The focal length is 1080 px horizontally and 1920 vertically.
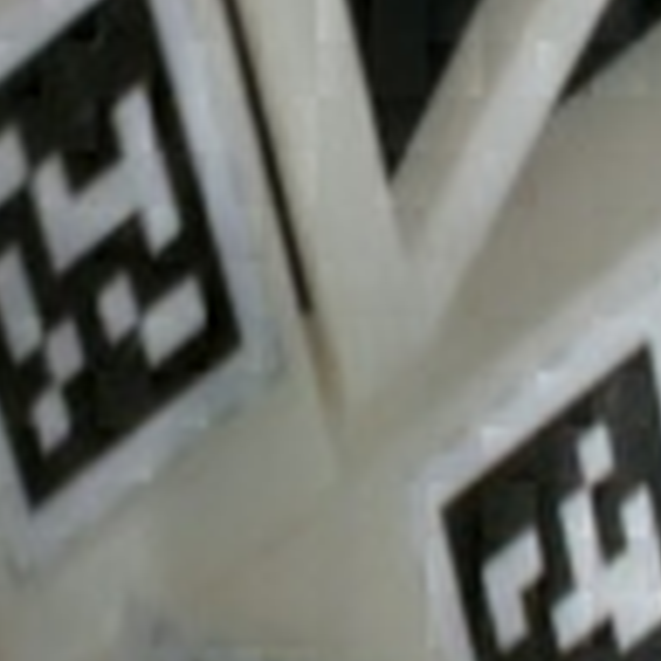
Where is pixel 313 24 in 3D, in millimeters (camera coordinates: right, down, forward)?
(-2, -15, 94)

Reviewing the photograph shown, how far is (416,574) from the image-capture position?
9.6cm

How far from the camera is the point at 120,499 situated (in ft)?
0.294

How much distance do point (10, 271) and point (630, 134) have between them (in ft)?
0.195

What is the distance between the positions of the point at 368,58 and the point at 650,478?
0.097 m

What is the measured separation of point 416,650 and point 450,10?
0.345ft

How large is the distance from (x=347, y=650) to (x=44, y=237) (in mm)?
33

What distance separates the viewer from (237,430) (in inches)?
3.58

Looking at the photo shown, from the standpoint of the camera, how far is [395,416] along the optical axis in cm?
9.6

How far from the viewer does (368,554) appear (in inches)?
3.73

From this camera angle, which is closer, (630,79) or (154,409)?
(154,409)

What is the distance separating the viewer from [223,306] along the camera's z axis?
89 millimetres

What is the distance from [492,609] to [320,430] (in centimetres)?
1.9

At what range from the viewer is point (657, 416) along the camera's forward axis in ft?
0.324

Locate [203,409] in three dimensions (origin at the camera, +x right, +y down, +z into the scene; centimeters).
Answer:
(-1.1, 0.4, 9.0)

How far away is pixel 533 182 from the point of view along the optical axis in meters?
0.110

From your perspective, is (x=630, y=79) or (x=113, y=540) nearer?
(x=113, y=540)

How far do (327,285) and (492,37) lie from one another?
0.020 m

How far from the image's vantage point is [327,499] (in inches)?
3.67

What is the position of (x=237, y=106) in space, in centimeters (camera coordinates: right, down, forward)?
(-0.7, -1.0, 8.6)
